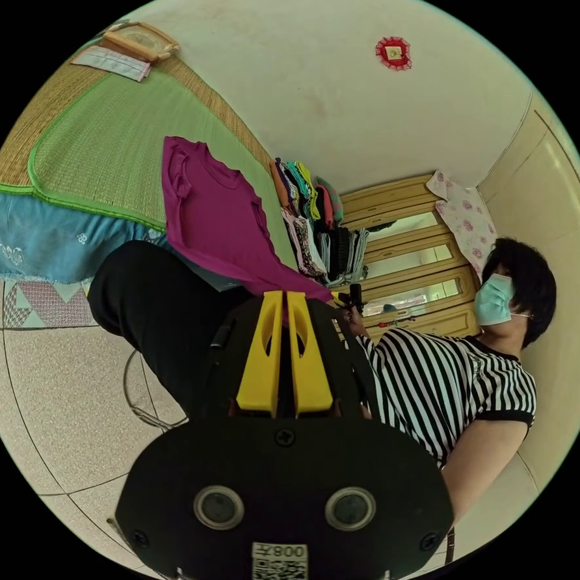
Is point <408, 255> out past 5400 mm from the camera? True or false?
False

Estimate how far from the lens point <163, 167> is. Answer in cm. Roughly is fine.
Looks like 40 cm.

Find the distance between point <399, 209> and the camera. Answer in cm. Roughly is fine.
Point <399, 209> sits about 221 cm away.

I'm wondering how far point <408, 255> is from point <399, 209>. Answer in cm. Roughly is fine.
That's roughly 67 cm.

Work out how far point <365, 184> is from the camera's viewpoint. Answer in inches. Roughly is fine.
Its depth is about 94 in.

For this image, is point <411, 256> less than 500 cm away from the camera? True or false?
True

